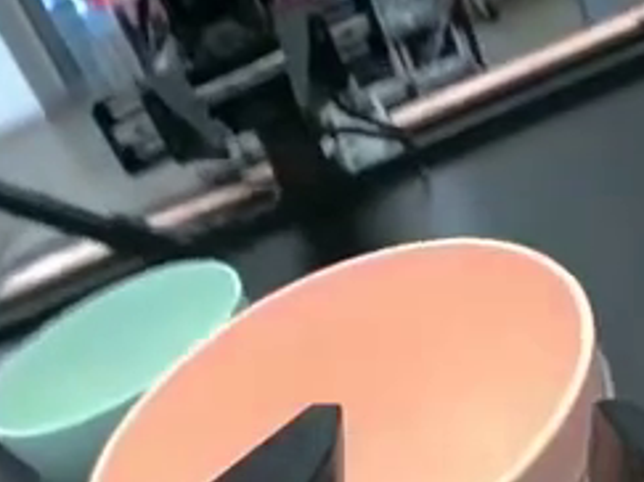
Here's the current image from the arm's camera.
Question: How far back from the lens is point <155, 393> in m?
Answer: ~0.287m

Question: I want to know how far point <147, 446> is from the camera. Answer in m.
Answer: ~0.273m

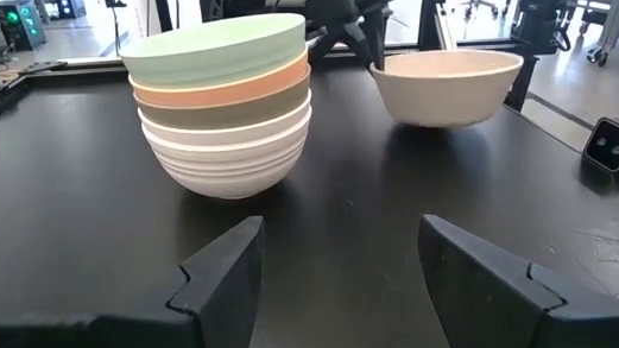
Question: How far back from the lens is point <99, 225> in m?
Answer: ~0.342m

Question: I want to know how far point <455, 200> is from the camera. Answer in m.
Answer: ~0.366m

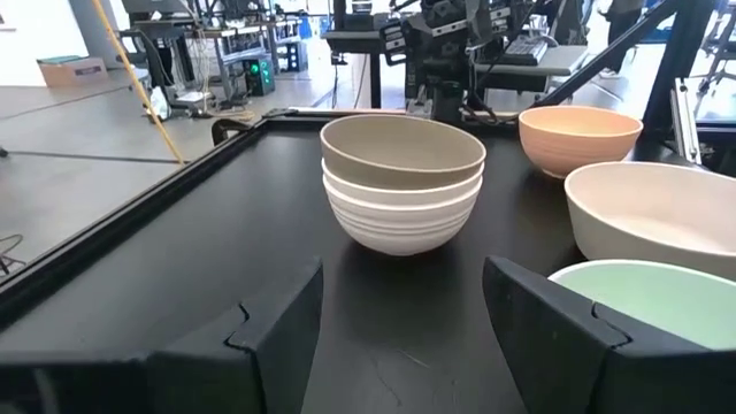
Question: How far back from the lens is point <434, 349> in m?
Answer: ~0.275m

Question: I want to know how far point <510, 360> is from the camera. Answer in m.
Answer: ~0.091m

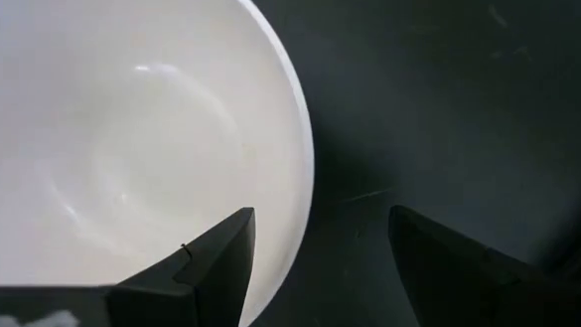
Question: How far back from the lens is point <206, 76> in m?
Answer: ~0.166m

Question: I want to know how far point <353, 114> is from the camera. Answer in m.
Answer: ~0.179m

